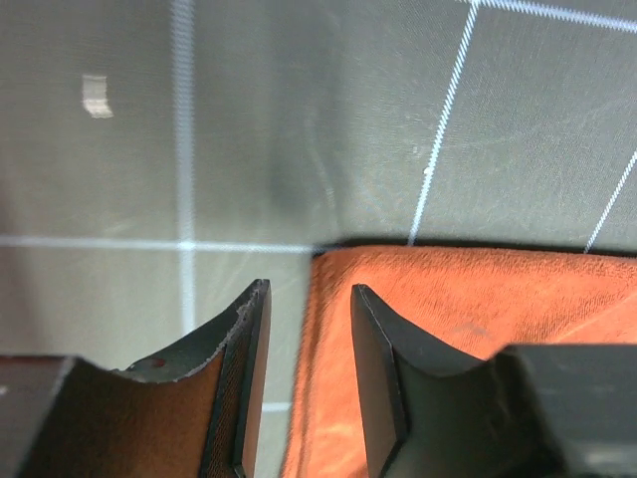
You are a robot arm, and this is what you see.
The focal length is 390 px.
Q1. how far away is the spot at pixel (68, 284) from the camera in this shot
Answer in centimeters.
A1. ~17.7 centimeters.

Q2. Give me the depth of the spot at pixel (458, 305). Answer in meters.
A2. ~0.208 meters.

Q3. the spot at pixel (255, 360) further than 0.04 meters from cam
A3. Yes.

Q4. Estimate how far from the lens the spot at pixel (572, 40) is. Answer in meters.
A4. ~0.159 meters.

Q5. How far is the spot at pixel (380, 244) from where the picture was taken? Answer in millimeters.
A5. ~192 millimeters.

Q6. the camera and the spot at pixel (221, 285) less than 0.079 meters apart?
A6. No.

